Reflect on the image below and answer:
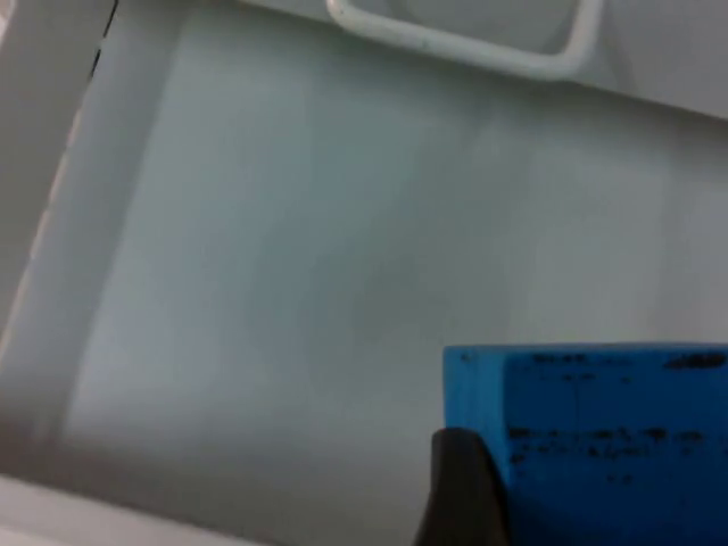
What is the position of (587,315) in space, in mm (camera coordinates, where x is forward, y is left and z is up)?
(284, -92, -9)

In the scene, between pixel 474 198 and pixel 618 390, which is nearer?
pixel 618 390

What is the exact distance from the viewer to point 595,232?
29.1 centimetres

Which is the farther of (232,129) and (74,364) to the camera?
(232,129)

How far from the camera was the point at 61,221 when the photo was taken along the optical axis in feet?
0.967

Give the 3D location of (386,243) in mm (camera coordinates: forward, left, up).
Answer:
(294, -10, 21)

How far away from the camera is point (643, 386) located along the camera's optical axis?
3.86 inches

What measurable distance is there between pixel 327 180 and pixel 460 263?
6.7 centimetres

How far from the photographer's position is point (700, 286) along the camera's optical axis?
289 millimetres

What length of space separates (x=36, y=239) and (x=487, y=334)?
191 millimetres

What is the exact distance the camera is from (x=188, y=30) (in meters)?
0.303

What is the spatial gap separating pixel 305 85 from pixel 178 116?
0.183ft

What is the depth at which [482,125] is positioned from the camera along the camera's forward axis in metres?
0.299

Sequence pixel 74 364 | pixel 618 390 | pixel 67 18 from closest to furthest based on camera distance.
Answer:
pixel 618 390, pixel 67 18, pixel 74 364

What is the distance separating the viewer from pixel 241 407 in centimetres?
26.8

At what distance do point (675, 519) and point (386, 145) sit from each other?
224 millimetres

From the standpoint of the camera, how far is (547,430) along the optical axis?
0.323 ft

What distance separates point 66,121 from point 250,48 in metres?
0.082

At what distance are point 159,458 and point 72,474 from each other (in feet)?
0.105

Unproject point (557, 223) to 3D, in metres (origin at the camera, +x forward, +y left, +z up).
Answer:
(0.293, -0.082, 0.029)

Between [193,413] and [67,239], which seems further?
[67,239]

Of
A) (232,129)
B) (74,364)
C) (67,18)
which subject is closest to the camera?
(67,18)

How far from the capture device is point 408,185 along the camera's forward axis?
0.972ft
